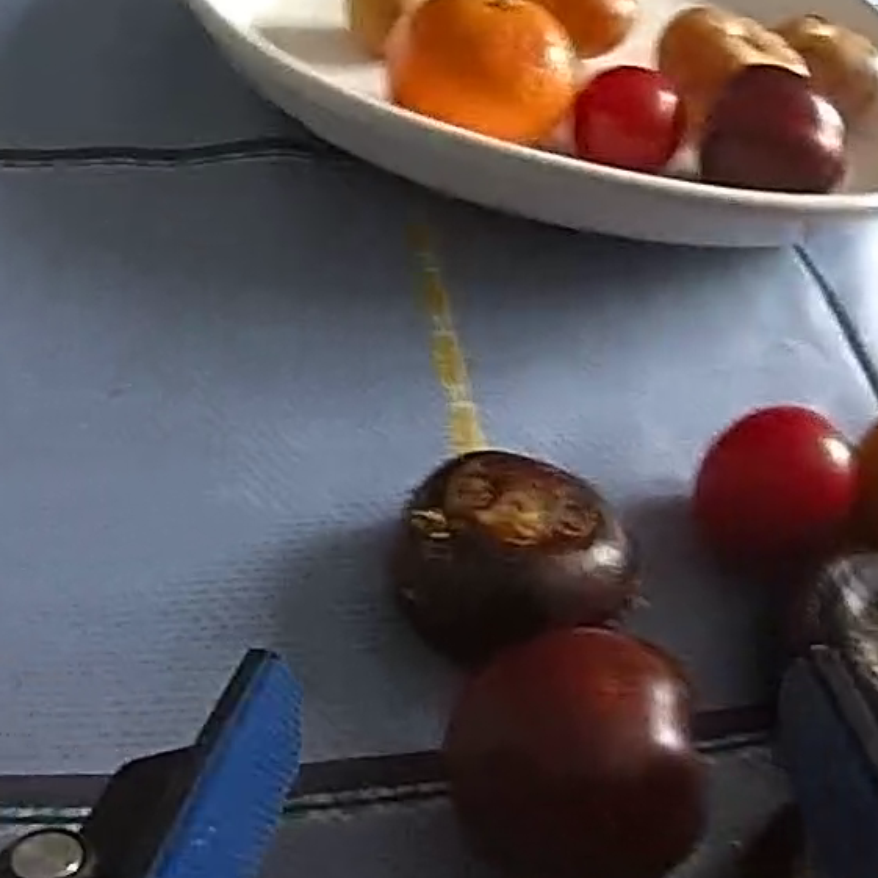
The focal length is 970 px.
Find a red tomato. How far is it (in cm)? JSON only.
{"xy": [775, 481], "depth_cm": 17.3}
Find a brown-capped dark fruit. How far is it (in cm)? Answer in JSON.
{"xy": [517, 556], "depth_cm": 15.3}
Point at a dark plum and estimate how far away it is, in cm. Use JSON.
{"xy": [575, 762], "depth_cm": 12.0}
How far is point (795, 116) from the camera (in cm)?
23.3
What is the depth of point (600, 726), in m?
0.123
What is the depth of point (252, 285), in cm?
20.7
